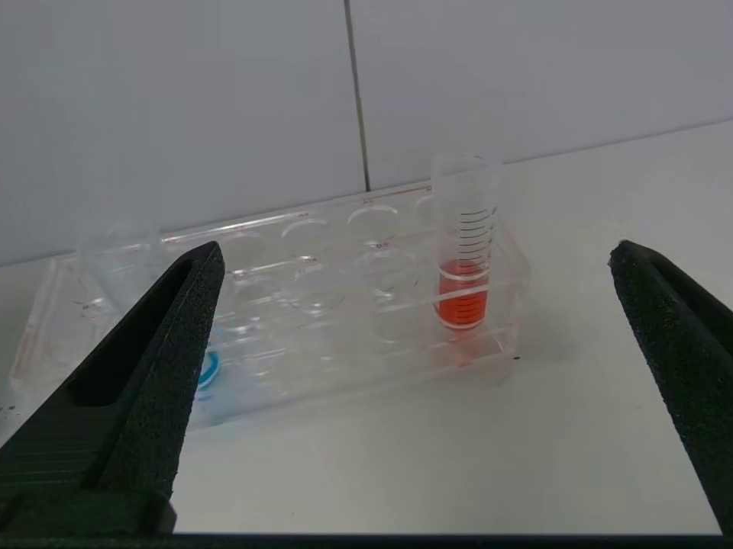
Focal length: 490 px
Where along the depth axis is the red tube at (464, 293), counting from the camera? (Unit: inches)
9.4
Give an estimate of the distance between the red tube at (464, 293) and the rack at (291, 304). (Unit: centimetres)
11.8
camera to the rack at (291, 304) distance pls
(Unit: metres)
0.309
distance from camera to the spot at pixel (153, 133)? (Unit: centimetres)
33.3
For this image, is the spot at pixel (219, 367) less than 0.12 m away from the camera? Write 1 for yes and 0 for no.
0
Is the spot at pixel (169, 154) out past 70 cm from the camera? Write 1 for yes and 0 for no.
0
